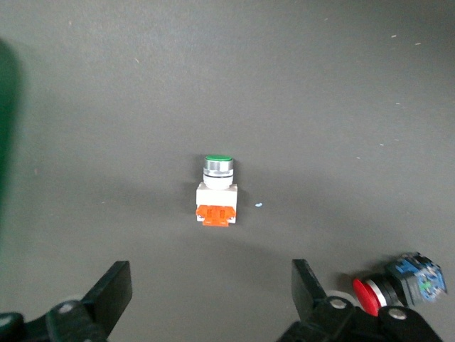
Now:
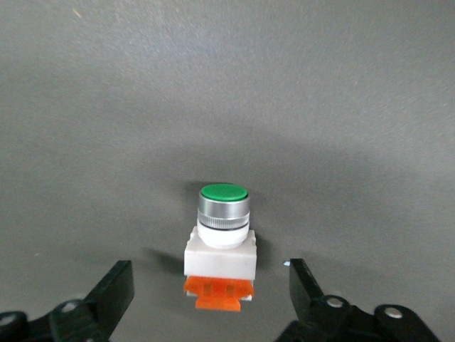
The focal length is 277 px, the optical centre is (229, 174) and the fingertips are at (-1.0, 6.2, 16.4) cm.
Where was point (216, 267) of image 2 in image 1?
[213, 199]
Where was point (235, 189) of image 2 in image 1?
[225, 156]
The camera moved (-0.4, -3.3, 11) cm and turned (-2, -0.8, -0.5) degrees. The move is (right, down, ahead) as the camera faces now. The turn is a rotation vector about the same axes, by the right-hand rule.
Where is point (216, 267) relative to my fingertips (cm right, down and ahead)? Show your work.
In image 1: (213, 199)
Lens distortion: small
With the camera's turn undone = (213, 199) rotated by (2, 0.8, 0.5) degrees = (217, 189)
Disparity in y = 189 - 267 = -78 px
Pixels from centre = 189 - 174 = 15 px
Depth = (focal length * move down - pixels from centre * move ahead) / disparity = (277 * (-3.3) - 15 * 11) / (-78) = (-914.1 - 165) / (-78) = -1079.1 / (-78) = 13.8 cm
Right of the camera = (x - centre x) * depth / focal length = (216 - 229) * 13.8 / 277 = -0.6 cm
Down from the camera = (y - centre y) * depth / focal length = (267 - 174) * 13.8 / 277 = 4.6 cm
Offset = (right, down, depth) - fingertips = (-0.6, 4.6, 13.8) - (-1.0, 6.2, 16.4) = (0.4, -1.6, -2.6) cm
Is that point where the fingertips would close? maybe
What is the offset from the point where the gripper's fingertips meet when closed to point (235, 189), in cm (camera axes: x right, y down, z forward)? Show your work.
In image 1: (225, 156)
Lens distortion: small
With the camera's turn undone = (225, 156) rotated by (2, 0.8, 0.5) degrees = (229, 146)
Disparity in y = 146 - 189 = -43 px
Pixels from centre = 146 - 174 = -28 px
Depth = (focal length * move down - pixels from centre * move ahead) / disparity = (277 * (-3.3) - (-28) * 11) / (-43) = (-914.1 - (-308)) / (-43) = -606.1 / (-43) = 14.1 cm
Right of the camera = (x - centre x) * depth / focal length = (235 - 229) * 14.1 / 277 = 0.3 cm
Down from the camera = (y - centre y) * depth / focal length = (189 - 174) * 14.1 / 277 = 0.8 cm
Offset = (right, down, depth) - fingertips = (0.3, 0.8, 14.1) - (-1.0, 6.2, 16.4) = (1.3, -5.4, -2.3) cm
Is that point where the fingertips would close? no
